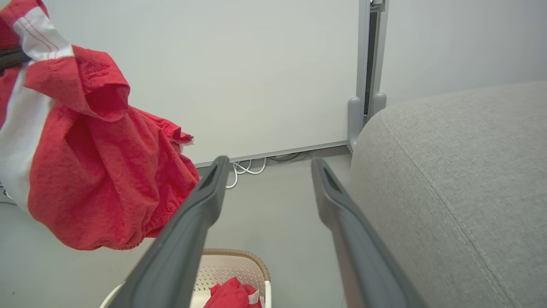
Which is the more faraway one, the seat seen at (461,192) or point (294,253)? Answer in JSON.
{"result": "point (294,253)"}
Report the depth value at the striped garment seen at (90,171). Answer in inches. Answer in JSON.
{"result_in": 7.3}
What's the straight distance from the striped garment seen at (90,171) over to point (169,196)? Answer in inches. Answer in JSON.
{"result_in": 3.3}
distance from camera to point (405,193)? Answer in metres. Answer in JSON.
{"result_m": 0.257}
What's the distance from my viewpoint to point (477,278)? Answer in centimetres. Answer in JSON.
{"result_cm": 15.9}
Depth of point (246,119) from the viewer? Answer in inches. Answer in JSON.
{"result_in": 27.8}
